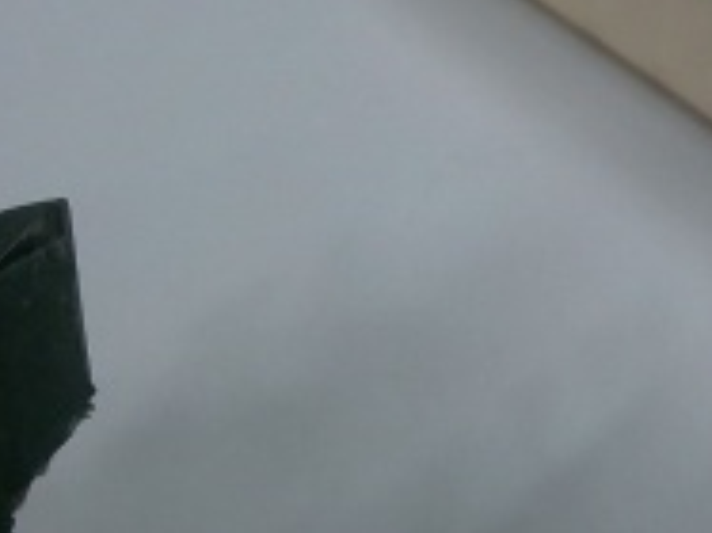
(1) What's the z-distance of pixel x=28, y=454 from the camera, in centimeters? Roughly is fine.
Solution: Its depth is about 8 cm.
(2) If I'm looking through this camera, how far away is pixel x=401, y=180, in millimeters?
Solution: The depth is 237 mm.
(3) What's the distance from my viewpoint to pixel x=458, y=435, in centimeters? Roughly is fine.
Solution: Maybe 20 cm.
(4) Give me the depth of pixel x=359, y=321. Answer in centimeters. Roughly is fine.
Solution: 21 cm or so.
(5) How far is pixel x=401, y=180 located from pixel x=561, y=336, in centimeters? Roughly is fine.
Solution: roughly 6 cm
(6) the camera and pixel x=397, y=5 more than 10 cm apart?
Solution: Yep
